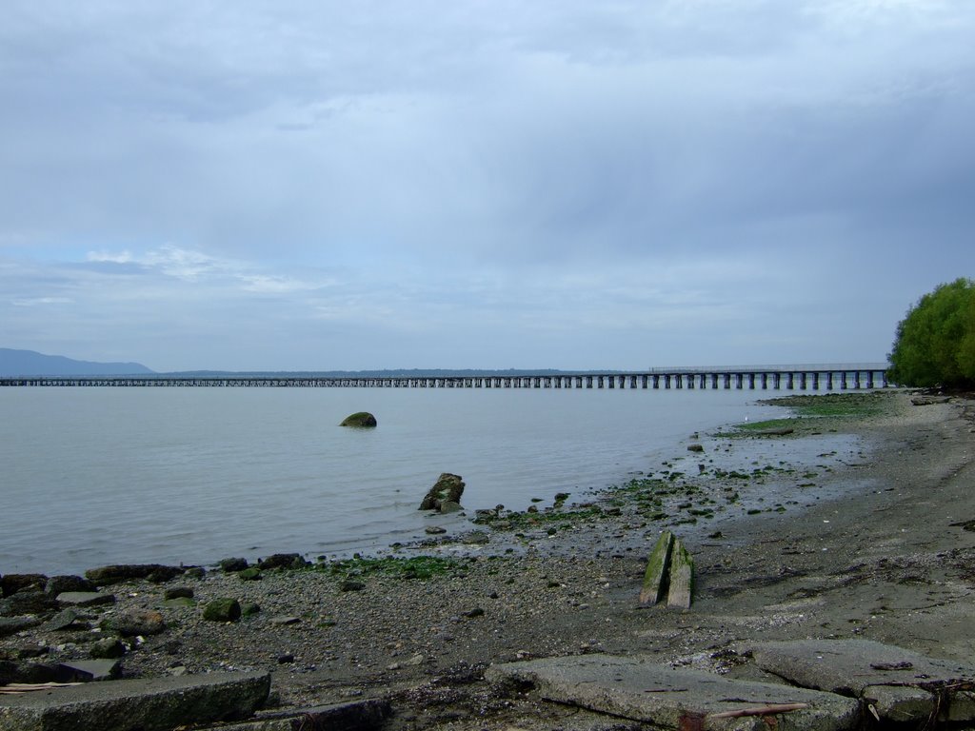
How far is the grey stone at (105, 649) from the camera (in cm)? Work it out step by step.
Opposite edges: (90, 648), (126, 648)
Real span: about 33.8 cm
Span in pixels = 126 - 90 = 36 px
Focal length: about 830 px
Distance from the camera = focal length * real span / span in pixels = 830 * 33.8 / 36 = 779.3 cm
